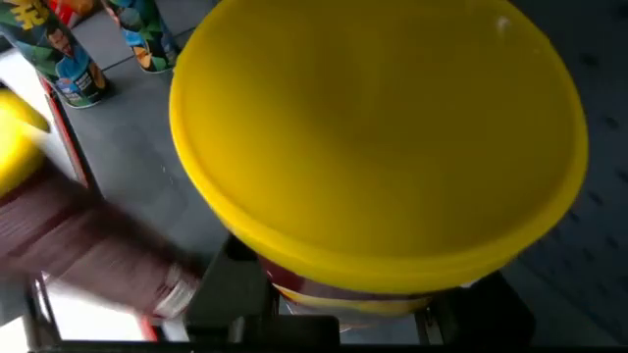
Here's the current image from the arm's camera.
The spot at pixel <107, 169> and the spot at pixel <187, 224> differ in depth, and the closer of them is the spot at pixel <187, 224>.
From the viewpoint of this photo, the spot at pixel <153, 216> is 34.9 cm away.
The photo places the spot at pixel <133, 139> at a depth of 41.7 cm.
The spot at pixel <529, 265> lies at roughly 28.7 cm from the camera.
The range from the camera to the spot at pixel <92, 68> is 43.9 cm.
